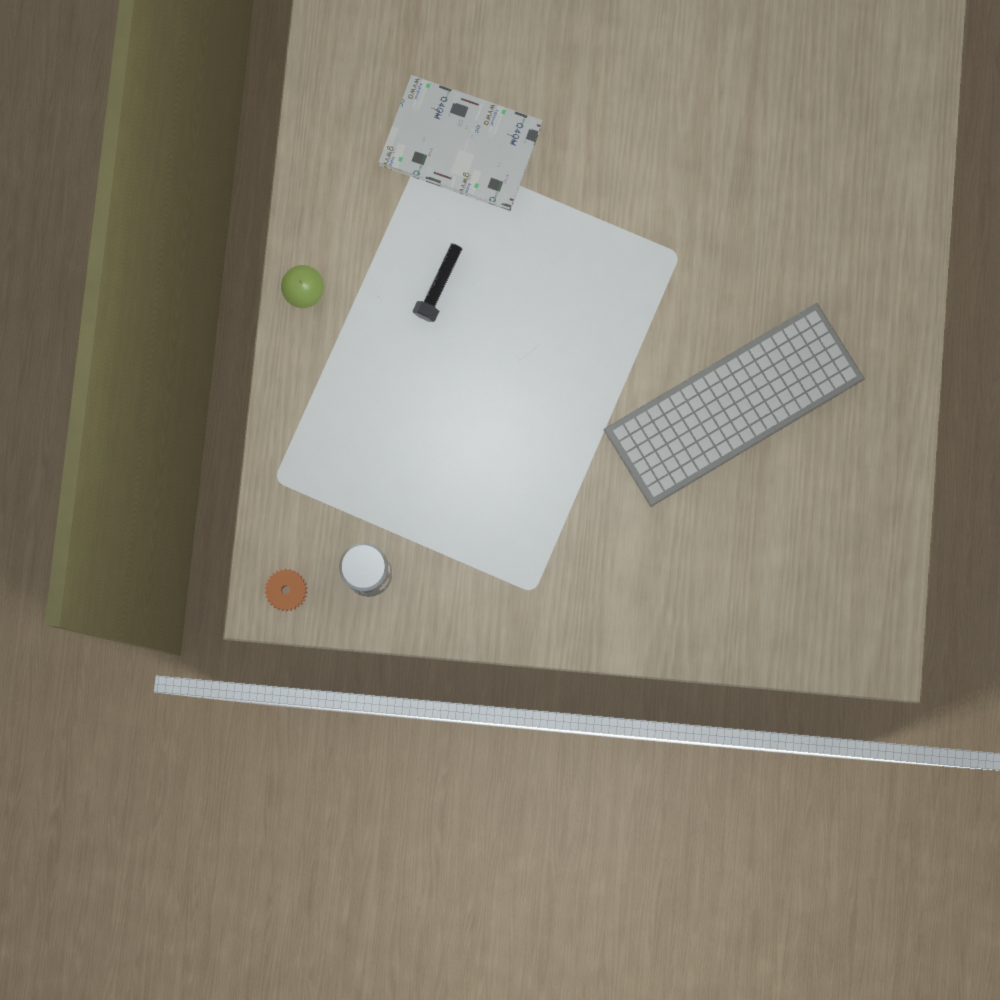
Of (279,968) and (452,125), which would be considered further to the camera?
(279,968)

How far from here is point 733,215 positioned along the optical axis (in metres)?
2.797

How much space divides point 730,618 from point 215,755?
3.786 ft

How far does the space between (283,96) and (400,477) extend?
0.589 meters

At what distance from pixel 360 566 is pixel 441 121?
26.44 inches

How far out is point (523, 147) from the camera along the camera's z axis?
9.153 ft

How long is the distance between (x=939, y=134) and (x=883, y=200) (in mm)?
130

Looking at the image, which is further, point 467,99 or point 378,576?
point 467,99

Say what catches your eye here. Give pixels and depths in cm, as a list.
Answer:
- bolt [437, 286]: 276.0 cm
- gear [279, 584]: 272.0 cm

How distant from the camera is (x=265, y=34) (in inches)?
142.79

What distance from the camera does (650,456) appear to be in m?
2.736

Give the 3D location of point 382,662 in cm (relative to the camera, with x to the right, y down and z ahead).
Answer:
(-21.2, 29.4, 348.6)

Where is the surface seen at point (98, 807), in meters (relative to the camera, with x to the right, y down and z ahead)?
(-0.719, 0.551, 3.455)

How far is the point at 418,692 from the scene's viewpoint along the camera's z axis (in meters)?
3.479

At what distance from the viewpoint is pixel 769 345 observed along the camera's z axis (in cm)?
275.5

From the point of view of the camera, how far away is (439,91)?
2.800 m

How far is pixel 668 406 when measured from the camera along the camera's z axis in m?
2.745
